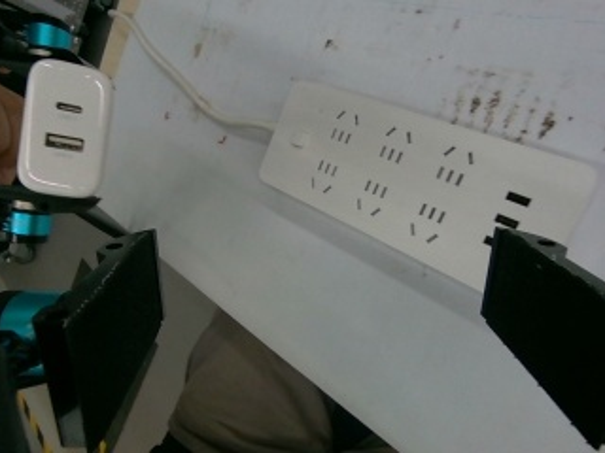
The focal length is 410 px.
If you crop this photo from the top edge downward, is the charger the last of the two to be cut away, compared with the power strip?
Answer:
no
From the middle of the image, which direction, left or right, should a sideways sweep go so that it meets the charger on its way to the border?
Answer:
left
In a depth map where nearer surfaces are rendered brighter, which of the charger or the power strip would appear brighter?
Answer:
the charger
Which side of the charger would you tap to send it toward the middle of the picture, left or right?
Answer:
left
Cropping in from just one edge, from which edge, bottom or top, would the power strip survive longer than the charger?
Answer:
top
